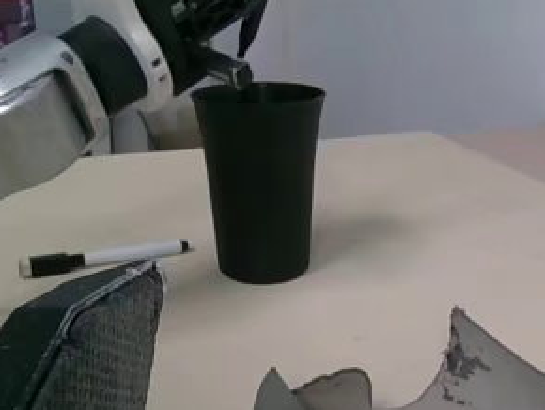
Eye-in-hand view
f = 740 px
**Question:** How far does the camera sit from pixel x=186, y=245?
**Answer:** The estimated depth of pixel x=186, y=245 from the camera is 53.1 cm.

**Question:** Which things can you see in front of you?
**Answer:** I can see a black cup, a black and white marker, a pale tabletop and part of a robot arm.

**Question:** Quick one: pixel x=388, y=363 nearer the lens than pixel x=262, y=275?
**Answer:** yes

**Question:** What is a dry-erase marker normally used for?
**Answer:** It is normally used for writing on a whiteboard.

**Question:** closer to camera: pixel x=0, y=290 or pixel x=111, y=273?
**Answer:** Measured from the camera, the closer of pixel x=0, y=290 and pixel x=111, y=273 is pixel x=111, y=273.

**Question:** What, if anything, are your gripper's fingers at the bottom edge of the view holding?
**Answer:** Nothing that can be seen.

